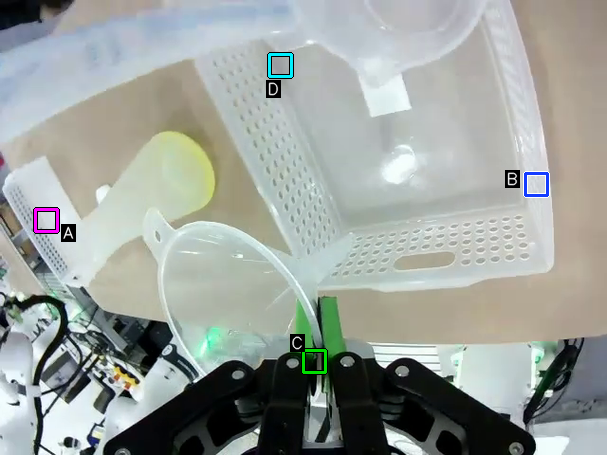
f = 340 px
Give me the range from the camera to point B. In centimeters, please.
It's 19.5 cm away.
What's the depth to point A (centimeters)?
The depth is 68.0 cm.
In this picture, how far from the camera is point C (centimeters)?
Maybe 11.1 cm.
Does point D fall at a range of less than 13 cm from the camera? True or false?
False.
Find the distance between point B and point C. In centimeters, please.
I'd say 19.2 cm.
